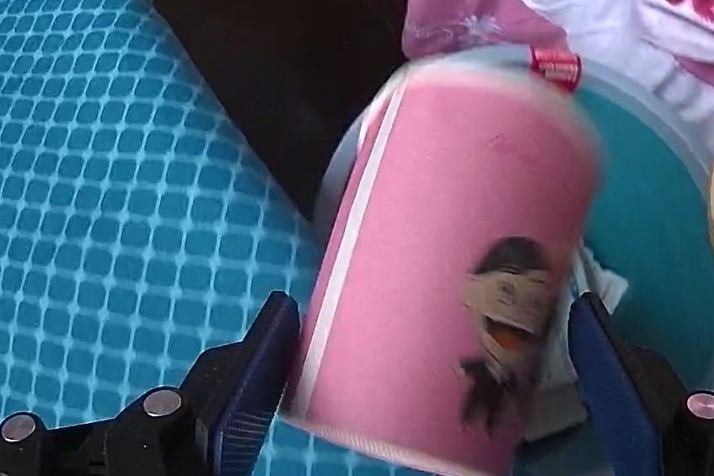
The width across the pink box located at (475, 179) works out to 0.05 metres.
